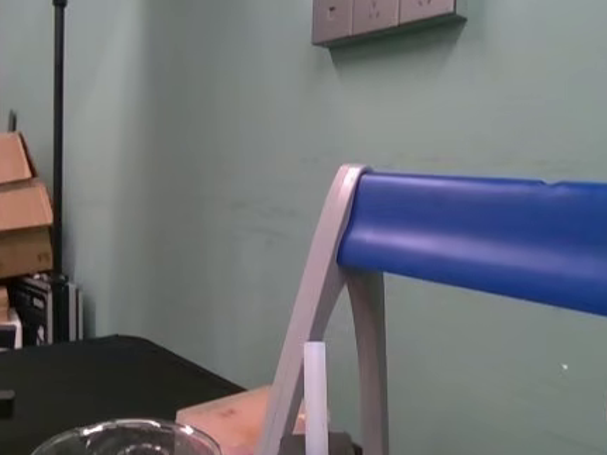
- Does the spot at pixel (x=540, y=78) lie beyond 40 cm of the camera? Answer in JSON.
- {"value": true}
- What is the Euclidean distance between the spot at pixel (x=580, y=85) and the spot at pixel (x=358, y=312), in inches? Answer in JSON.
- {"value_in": 17.2}
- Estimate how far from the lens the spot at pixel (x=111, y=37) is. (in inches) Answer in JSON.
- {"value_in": 61.3}
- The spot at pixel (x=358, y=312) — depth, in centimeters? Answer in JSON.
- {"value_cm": 43.3}
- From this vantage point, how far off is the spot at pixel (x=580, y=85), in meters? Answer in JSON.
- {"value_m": 0.669}
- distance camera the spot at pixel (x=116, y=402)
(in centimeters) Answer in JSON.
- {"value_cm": 60.9}
